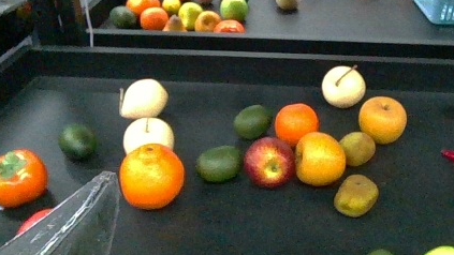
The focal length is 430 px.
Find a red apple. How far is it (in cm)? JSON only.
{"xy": [269, 156], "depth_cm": 68.9}
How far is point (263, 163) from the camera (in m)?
0.685
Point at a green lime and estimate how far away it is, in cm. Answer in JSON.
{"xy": [219, 163], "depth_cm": 69.7}
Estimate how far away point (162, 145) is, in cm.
67.1
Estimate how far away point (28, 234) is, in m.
0.076
